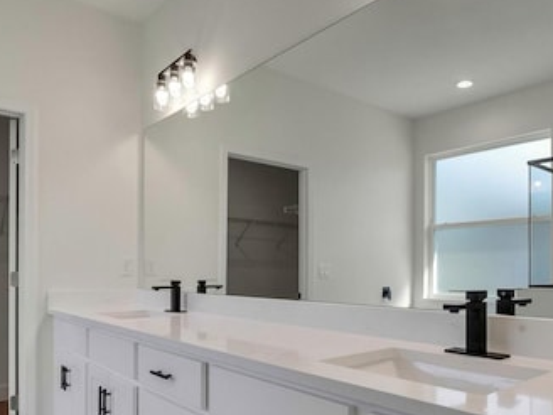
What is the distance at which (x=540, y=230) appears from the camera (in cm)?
120

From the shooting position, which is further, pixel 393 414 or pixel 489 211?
pixel 489 211

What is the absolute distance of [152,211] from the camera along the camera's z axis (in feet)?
9.56

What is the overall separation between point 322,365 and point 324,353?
0.19 m

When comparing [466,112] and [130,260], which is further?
[130,260]

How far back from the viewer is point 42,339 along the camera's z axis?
262 cm

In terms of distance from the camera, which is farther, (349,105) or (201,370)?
(349,105)

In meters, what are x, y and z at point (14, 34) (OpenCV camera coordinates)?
(-1.41, -0.91, 2.75)

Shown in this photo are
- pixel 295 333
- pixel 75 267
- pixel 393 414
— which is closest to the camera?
pixel 393 414

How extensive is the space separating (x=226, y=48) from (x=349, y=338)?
1.57 meters

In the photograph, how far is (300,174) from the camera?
6.40 ft

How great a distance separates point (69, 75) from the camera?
2896mm

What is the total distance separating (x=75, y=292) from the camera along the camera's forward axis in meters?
2.72

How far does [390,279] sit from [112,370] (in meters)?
1.16

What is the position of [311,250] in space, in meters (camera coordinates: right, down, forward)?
(0.14, 0.18, 1.85)

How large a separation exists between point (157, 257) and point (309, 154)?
1.33 meters

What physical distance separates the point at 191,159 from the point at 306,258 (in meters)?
1.04

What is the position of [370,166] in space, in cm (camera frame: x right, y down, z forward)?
(34, -14, 167)

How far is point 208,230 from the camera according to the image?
242cm

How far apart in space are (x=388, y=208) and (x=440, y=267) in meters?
0.29

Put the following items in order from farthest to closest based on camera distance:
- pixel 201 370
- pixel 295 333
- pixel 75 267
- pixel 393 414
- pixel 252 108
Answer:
pixel 75 267
pixel 252 108
pixel 295 333
pixel 201 370
pixel 393 414

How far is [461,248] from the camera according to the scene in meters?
1.37

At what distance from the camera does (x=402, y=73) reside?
160cm
